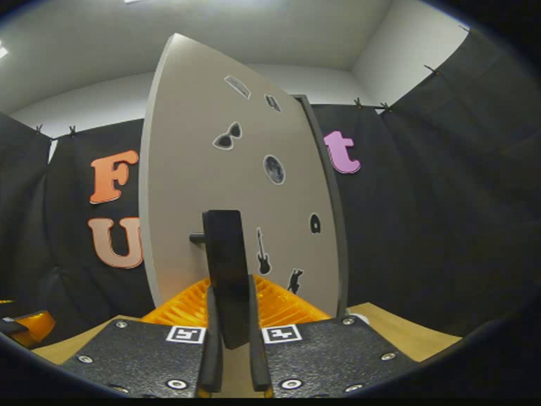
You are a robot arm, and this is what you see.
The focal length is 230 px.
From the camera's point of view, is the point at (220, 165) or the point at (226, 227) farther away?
the point at (220, 165)
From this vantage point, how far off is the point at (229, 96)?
~21.1cm
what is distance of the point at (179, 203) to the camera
~13.9cm
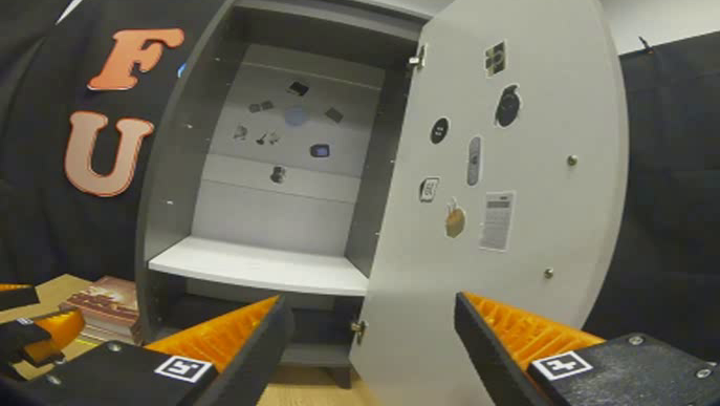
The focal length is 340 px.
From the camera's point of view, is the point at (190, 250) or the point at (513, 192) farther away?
the point at (190, 250)
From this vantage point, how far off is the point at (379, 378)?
~45.4cm
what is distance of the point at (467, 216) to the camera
~32.0cm
